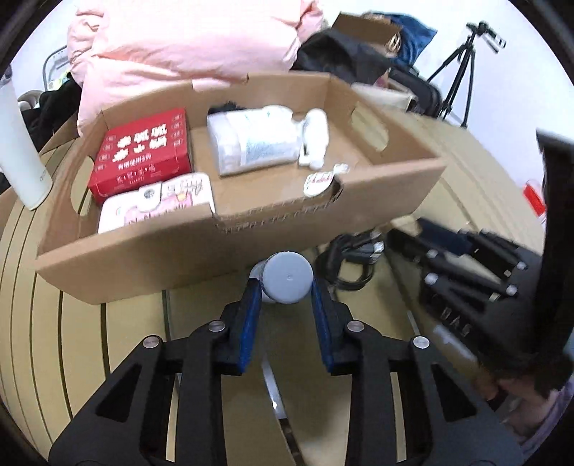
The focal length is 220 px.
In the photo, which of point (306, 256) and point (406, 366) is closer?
point (406, 366)

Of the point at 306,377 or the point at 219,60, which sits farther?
the point at 219,60

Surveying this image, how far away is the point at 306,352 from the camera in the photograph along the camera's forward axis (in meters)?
0.124

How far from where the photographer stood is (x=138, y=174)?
0.155 m

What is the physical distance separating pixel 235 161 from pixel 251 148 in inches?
0.71

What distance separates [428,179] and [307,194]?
4.31 inches

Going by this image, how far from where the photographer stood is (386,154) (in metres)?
0.213

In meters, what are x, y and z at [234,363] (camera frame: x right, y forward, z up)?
(-0.017, 0.062, -0.045)

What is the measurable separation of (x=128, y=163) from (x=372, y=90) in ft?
1.563

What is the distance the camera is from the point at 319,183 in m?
0.207

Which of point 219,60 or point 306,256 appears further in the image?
point 219,60

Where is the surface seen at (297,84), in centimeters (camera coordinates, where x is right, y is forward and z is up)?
(1.7, 24.9, 19.2)

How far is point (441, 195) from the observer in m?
0.235

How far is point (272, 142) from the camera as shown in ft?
0.602

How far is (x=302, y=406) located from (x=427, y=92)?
0.667 meters

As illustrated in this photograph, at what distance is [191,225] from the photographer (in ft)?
0.311

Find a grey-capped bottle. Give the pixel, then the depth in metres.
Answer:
(287, 281), 0.117 metres

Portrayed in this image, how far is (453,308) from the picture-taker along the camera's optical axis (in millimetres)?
77

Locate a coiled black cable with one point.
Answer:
(349, 258)
